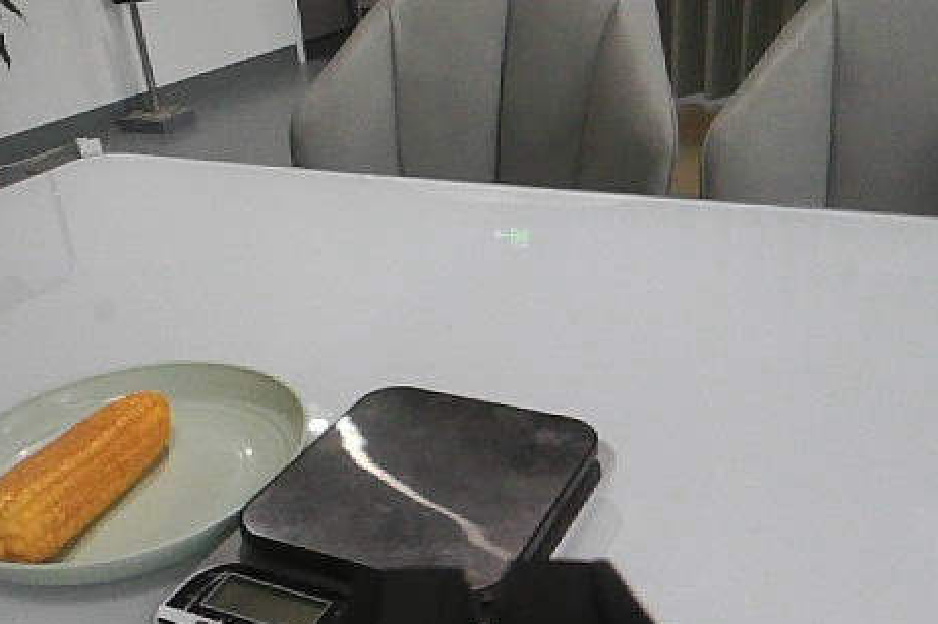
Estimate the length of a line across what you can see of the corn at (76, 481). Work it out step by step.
Real size ≈ 4.4 cm
Endpoints: (45, 445), (102, 511)
Apparent size = sqrt((102 - 45)^2 + (511 - 445)^2) = 87 px
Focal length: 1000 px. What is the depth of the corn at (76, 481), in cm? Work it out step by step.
Depth = focal length * real size / apparent size = 1000 * 4.4 / 87 = 50.6 cm
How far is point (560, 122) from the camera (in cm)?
123.3
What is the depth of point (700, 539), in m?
0.484
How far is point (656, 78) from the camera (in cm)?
112.8
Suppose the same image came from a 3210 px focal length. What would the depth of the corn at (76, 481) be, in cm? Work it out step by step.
Depth = focal length * real size / apparent size = 3210 * 4.4 / 87 = 162.3 cm
